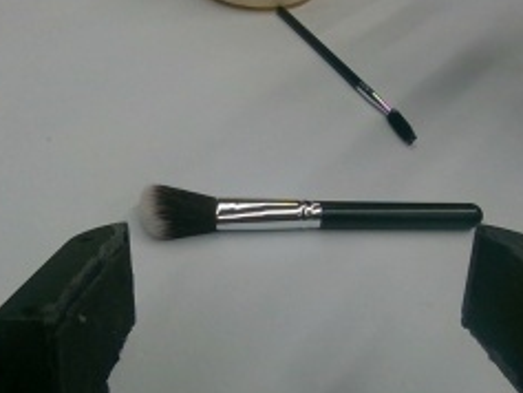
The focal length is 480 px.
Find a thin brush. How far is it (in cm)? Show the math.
Position in the image: (177, 213)
Edges: (140, 213), (482, 213)
Span in the image = 482 − 140 = 342 px
Actual span ≈ 15.7 cm
Depth = focal length × actual span / span in the image = 480 × 15.7 / 342 = 22.0 cm
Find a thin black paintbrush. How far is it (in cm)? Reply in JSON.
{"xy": [400, 124], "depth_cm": 26.5}
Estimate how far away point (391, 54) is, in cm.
32.6
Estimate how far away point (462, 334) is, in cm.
18.7
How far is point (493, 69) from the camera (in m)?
0.317
